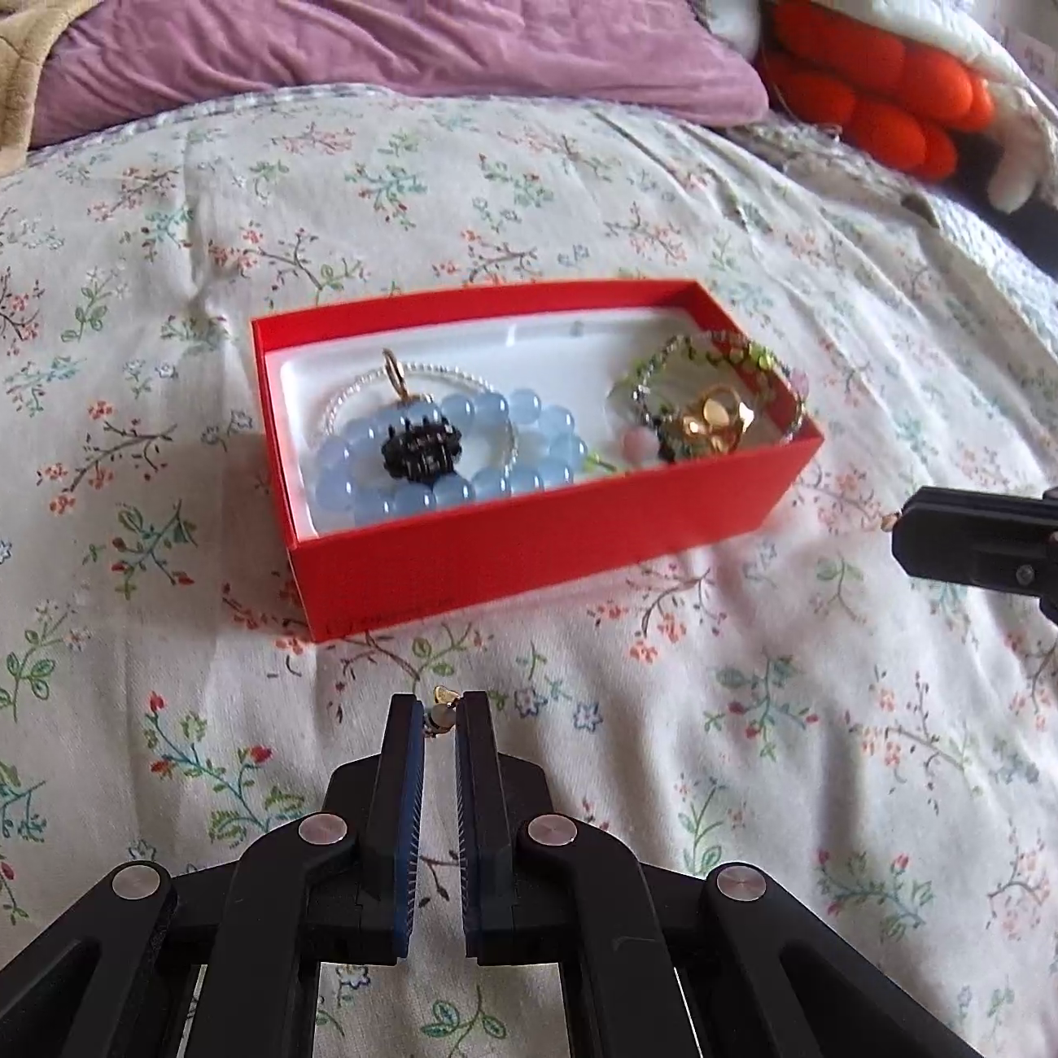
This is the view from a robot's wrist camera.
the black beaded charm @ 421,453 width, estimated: 0.8 inches.
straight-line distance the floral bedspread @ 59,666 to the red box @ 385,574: 4.4 inches.
